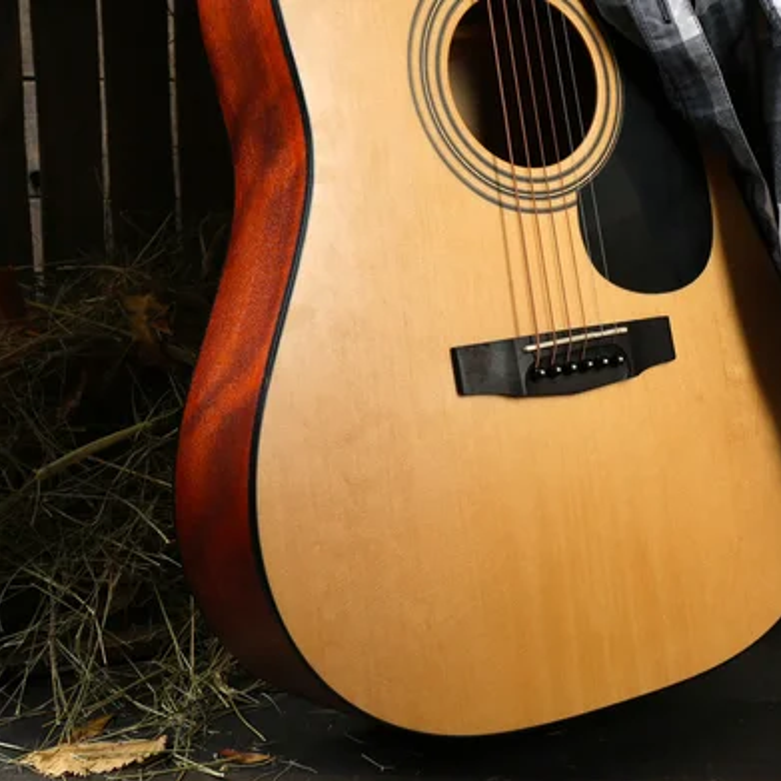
### Let's figure out how wide the black pickguard is. Report lengths in m.
Around 0.09 m

### I'm curious how long the guitar bridge is. Report lengths in m.
Around 0.14 m

### At what distance from the camera does the guitar bridge appear, in m?
Around 1.23 m

